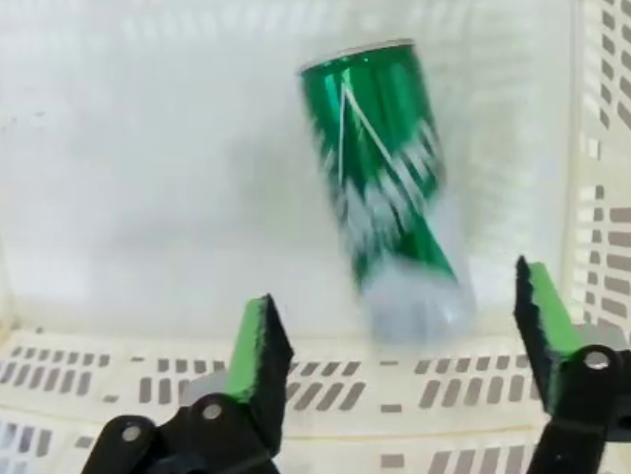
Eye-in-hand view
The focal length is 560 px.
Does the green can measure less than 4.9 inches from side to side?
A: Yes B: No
A: Yes
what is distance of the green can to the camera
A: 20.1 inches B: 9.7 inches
B: 9.7 inches
